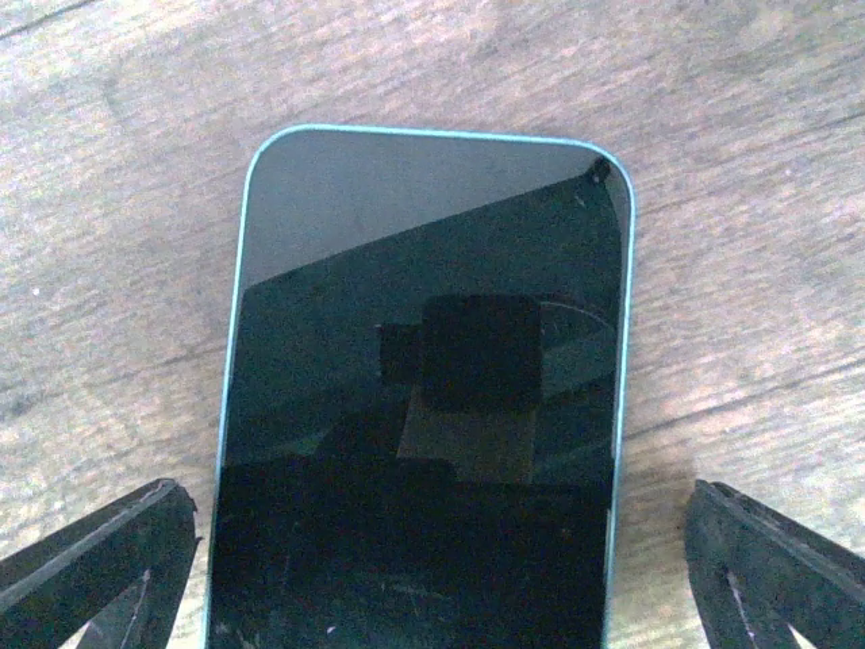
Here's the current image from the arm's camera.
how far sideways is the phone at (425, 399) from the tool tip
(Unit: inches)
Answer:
Left by 0.1in
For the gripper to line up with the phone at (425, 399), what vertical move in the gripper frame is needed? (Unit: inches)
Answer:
Up by 0.7in
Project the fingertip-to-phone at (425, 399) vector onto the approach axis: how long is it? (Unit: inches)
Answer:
0.4in
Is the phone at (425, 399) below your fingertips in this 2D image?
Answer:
No
